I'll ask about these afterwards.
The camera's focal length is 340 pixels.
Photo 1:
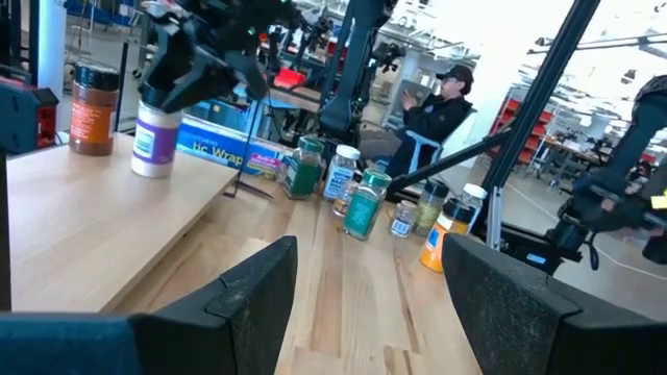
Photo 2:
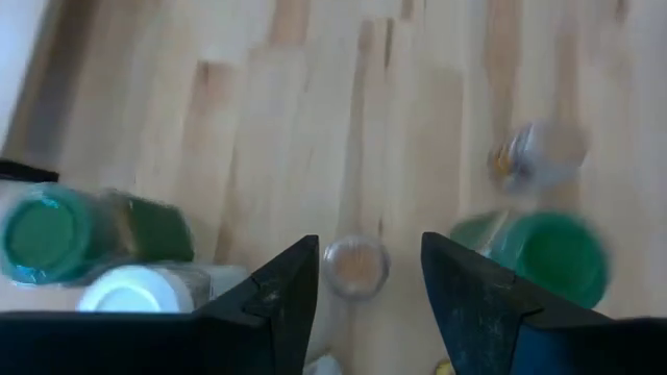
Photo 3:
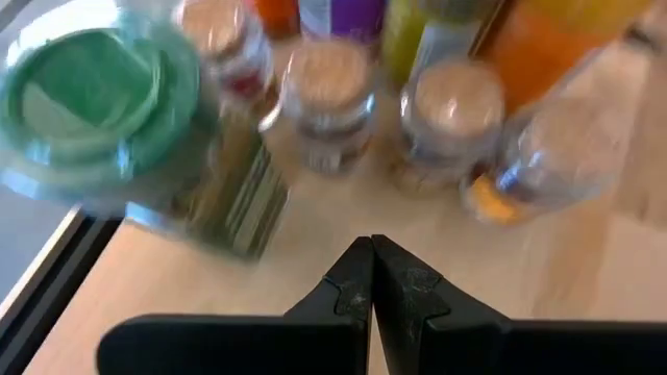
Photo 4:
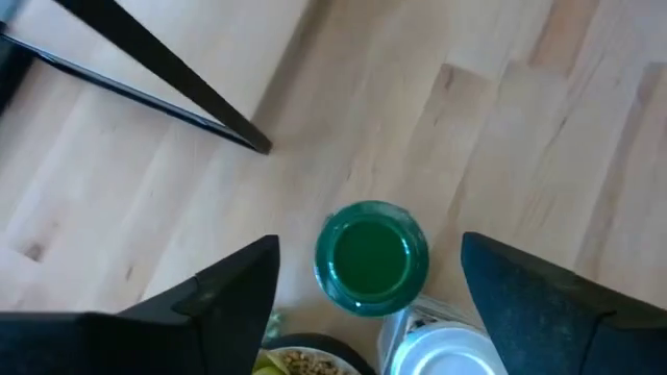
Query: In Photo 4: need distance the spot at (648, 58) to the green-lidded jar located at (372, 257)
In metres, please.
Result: Measured point to point, the spot at (648, 58) and the green-lidded jar located at (372, 257) are 0.26 m apart.
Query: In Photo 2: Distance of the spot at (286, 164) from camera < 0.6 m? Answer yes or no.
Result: yes
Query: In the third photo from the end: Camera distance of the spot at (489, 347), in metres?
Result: In camera coordinates, the spot at (489, 347) has a depth of 0.07 m.
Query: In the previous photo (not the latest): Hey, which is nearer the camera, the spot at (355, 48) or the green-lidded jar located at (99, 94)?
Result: For the spot at (355, 48) versus the green-lidded jar located at (99, 94), closer to the camera is the green-lidded jar located at (99, 94).
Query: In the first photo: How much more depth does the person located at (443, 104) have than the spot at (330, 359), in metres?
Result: The difference in camera distance, the person located at (443, 104) minus the spot at (330, 359), is 2.08 m.
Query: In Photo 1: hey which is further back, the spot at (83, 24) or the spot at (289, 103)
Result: Looking at the spot at (83, 24) and the spot at (289, 103), the one further back is the spot at (83, 24).
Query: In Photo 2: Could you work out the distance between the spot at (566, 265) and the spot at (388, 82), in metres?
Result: A string stretched from the spot at (566, 265) to the spot at (388, 82) would measure 0.19 m.
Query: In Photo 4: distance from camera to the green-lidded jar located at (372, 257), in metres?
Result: Judging by eye, the green-lidded jar located at (372, 257) is 0.13 m from the camera.
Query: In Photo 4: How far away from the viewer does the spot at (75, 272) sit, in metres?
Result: Along the camera's viewing axis, the spot at (75, 272) is 0.25 m out.
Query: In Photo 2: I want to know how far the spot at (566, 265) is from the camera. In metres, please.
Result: The spot at (566, 265) is at a depth of 0.14 m.
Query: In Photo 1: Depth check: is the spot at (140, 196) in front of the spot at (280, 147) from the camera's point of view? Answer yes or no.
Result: yes
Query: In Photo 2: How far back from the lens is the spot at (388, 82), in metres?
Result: Seen from the camera, the spot at (388, 82) lies at a depth of 0.27 m.
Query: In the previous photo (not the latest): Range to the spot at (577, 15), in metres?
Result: From where the picture was taken, the spot at (577, 15) is about 0.11 m away.
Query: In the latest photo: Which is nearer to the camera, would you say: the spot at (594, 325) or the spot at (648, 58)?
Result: Of the spot at (594, 325) and the spot at (648, 58), the one in front from the camera's view is the spot at (594, 325).
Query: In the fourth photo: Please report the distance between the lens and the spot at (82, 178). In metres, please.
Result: From the lens, the spot at (82, 178) is about 0.26 m away.
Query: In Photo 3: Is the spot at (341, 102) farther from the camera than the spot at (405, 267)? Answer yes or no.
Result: yes
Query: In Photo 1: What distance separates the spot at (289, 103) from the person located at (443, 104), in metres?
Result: The straight-line distance between the spot at (289, 103) and the person located at (443, 104) is 1.10 m.
